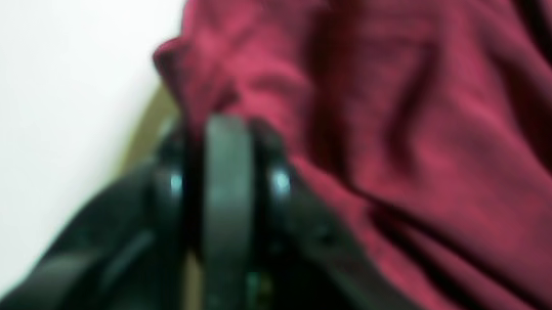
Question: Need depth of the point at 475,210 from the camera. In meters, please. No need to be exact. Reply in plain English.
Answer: The distance from the camera to the point at 475,210 is 0.15 meters.

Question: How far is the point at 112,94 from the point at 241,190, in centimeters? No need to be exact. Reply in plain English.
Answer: The straight-line distance between the point at 112,94 and the point at 241,190 is 8 centimeters.

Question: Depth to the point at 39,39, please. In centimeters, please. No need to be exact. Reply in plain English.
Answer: The range from the camera to the point at 39,39 is 16 centimeters.

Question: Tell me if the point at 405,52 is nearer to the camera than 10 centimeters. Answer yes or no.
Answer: no

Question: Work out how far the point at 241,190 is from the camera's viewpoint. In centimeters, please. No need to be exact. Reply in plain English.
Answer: Relative to the camera, the point at 241,190 sits at a depth of 10 centimeters.

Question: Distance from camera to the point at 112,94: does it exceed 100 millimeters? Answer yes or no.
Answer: yes

